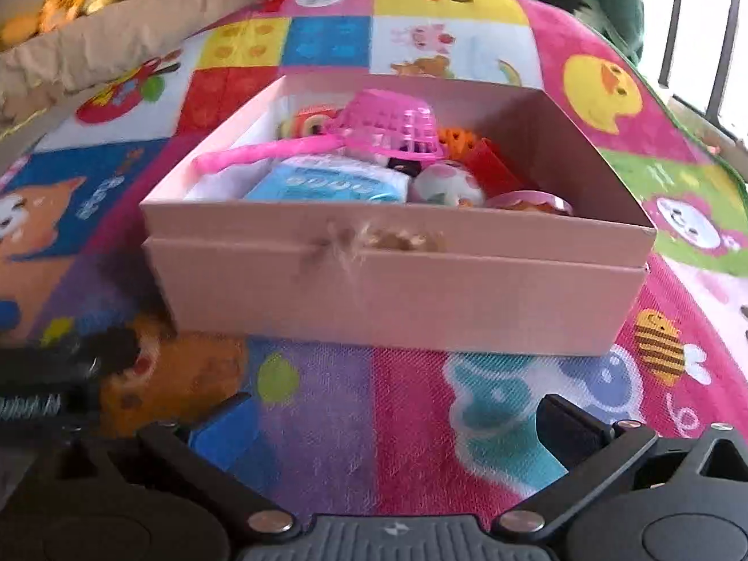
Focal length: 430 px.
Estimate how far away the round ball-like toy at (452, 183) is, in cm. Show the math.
True span ≈ 3.4 cm
Edges: (415, 178), (480, 187)
Apparent span = √((480 - 415)² + (187 - 178)²) = 66 px
Depth = focal length · true span / apparent span = 430 · 3.4 / 66 = 22.2 cm
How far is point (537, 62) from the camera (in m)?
0.434
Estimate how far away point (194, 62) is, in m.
0.394
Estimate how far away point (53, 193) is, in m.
0.294
